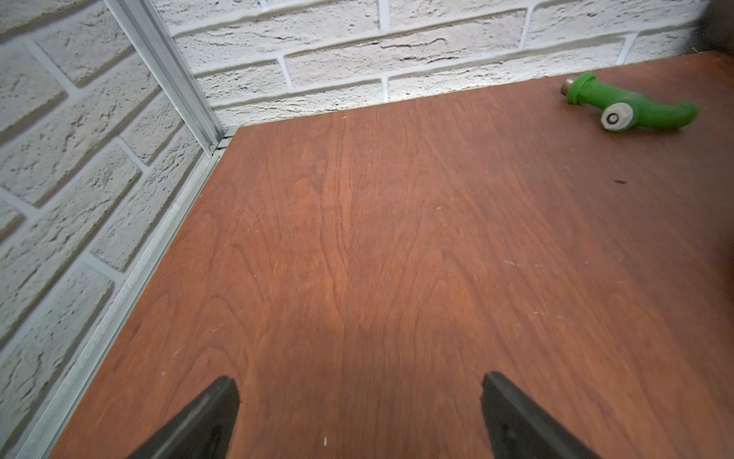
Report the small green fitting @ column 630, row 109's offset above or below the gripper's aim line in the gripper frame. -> up 7.9 cm
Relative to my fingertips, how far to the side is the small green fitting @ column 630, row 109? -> right 24.3 cm
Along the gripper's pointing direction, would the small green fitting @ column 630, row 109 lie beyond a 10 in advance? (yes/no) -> no
